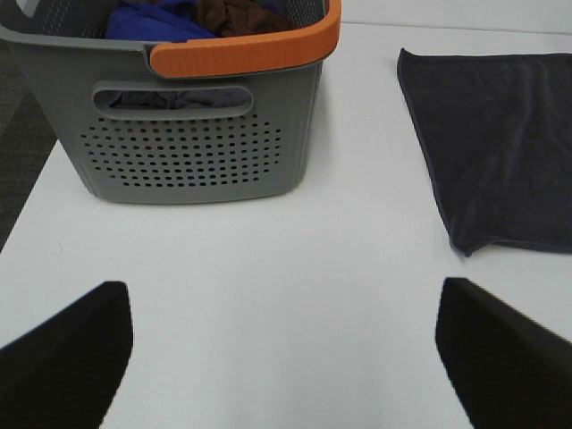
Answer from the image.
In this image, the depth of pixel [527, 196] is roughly 48 cm.
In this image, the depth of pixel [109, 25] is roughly 54 cm.
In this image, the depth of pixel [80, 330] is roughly 9 cm.
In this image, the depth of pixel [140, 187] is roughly 42 cm.
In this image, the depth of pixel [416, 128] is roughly 54 cm.
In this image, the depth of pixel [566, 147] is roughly 53 cm.
